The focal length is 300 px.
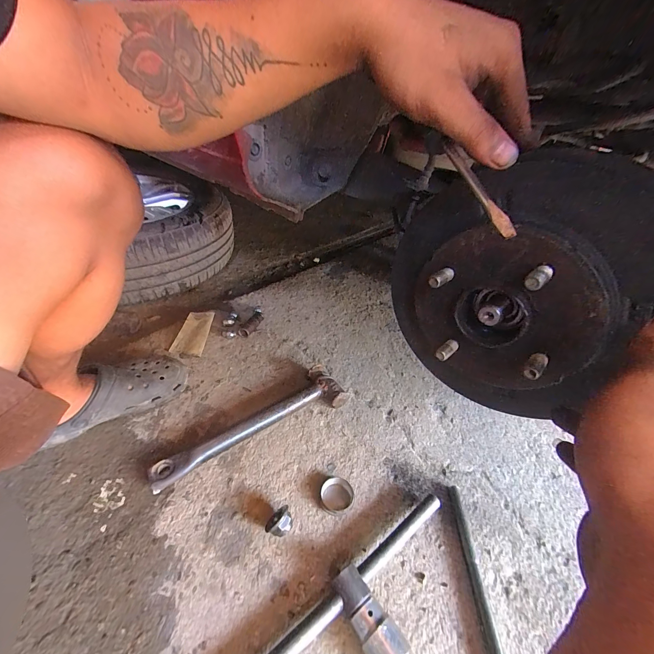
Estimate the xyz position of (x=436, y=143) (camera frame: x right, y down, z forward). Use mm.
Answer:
(78, -130, 213)

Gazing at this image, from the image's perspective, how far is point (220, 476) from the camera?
46.3 cm

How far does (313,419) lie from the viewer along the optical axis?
561mm

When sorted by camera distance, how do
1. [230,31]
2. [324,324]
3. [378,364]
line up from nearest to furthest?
[230,31] < [378,364] < [324,324]

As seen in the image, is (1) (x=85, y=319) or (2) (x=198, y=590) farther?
(2) (x=198, y=590)

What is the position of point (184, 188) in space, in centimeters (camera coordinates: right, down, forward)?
(-44.3, -43.0, 92.3)

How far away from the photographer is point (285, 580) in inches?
14.83

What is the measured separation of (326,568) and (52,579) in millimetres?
329

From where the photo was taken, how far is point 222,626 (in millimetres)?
339

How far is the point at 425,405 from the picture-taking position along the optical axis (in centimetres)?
61.4

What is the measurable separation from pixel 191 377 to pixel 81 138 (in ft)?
1.522

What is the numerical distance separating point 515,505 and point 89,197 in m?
0.672

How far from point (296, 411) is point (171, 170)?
32.44 inches

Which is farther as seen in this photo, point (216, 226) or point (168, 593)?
point (216, 226)

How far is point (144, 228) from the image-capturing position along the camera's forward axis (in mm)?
662

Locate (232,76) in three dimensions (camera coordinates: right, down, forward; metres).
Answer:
(-0.068, -0.178, 0.212)

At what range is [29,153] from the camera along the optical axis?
213 millimetres

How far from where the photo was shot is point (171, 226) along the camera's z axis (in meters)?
0.698

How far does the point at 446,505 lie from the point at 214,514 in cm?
34.7

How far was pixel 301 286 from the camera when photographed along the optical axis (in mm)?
904

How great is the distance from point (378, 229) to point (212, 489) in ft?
3.639

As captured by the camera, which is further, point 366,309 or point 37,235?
point 366,309

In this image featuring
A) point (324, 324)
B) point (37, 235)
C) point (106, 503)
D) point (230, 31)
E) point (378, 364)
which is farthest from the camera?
point (324, 324)
